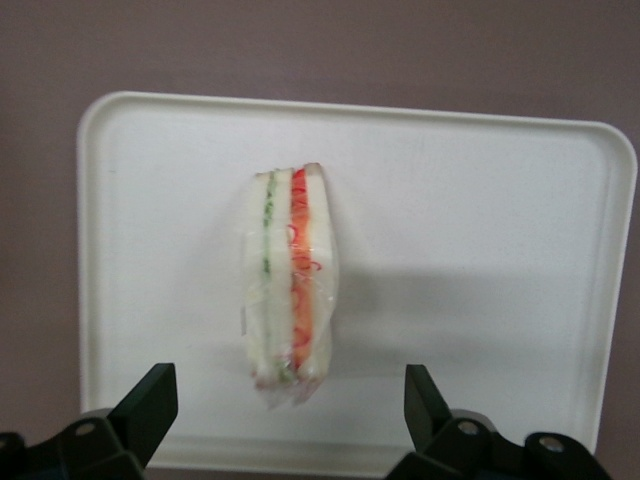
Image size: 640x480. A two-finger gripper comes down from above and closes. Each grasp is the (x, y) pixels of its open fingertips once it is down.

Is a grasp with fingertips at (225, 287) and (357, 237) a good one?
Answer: Yes

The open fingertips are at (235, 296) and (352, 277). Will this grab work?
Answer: Yes

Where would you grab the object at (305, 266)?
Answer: [[227, 281], [356, 267]]

